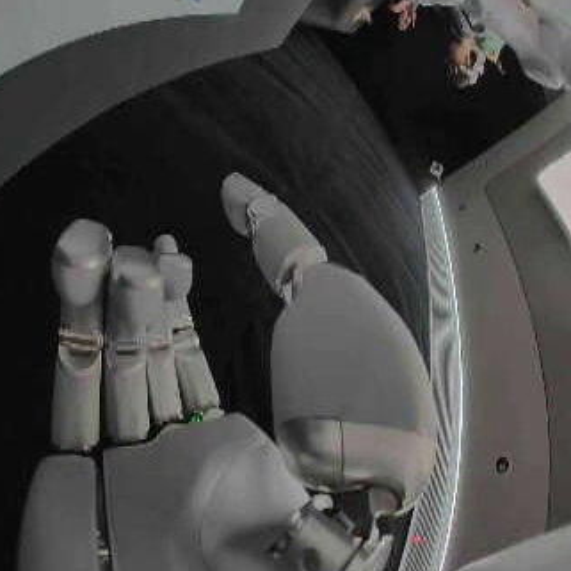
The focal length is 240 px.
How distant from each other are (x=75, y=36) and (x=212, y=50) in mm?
319

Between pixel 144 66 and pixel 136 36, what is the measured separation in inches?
2.39

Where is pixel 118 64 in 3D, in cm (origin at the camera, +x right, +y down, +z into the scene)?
(-18.1, -21.2, 18.5)

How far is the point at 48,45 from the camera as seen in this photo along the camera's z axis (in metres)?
0.087

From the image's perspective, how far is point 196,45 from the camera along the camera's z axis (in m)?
0.303

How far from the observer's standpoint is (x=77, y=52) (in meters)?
0.121

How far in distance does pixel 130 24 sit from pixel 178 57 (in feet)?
0.495

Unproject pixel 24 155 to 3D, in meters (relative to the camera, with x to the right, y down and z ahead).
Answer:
(-0.263, -0.112, 0.132)

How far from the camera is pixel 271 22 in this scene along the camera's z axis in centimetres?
46.5

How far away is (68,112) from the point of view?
0.531 feet

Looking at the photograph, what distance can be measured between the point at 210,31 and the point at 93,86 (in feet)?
0.749

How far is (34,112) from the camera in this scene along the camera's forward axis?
117 mm

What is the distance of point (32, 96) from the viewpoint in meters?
0.104

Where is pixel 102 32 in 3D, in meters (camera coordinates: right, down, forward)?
(-0.160, -0.200, 0.132)

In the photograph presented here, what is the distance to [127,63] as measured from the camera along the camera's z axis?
0.197 metres

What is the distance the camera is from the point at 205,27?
28.1 cm
